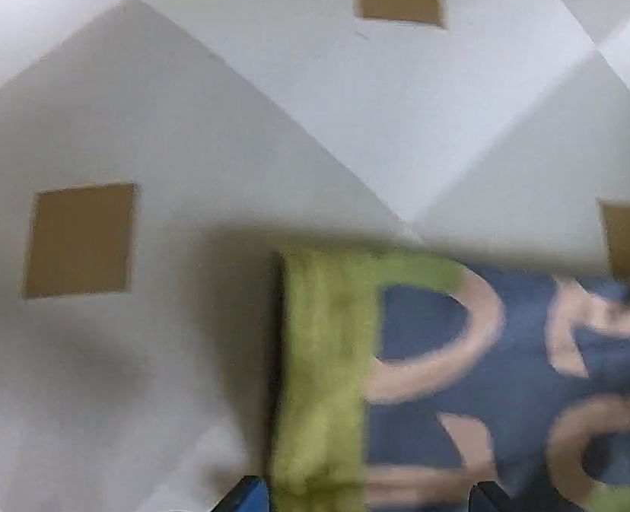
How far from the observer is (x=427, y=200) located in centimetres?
23.1

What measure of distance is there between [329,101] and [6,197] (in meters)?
0.139

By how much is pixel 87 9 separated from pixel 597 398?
0.291 m

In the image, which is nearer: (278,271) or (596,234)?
(278,271)

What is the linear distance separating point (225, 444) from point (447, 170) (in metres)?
0.144

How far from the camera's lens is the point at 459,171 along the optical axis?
239 millimetres

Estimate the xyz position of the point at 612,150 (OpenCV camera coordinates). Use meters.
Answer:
(0.156, -0.063, 0.272)

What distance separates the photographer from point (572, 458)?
0.202 metres

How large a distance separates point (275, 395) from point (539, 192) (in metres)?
0.151

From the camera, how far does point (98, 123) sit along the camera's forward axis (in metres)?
0.221

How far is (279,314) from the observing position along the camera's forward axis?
0.679 feet

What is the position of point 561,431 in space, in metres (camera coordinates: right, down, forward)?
(0.101, 0.069, 0.207)

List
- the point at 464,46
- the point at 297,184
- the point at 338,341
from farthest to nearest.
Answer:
the point at 464,46
the point at 297,184
the point at 338,341

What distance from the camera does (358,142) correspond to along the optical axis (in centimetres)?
23.3

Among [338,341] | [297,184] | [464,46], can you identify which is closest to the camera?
[338,341]

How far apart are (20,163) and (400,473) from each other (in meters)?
0.195

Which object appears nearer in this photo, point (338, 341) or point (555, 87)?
point (338, 341)

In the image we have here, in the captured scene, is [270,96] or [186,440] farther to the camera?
[270,96]

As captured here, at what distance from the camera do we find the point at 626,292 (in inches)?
8.87

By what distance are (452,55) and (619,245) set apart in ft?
0.404

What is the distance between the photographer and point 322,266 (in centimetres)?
19.3

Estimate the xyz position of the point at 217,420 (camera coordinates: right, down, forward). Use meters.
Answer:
(-0.035, 0.057, 0.193)

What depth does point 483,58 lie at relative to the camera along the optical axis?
10.37 inches
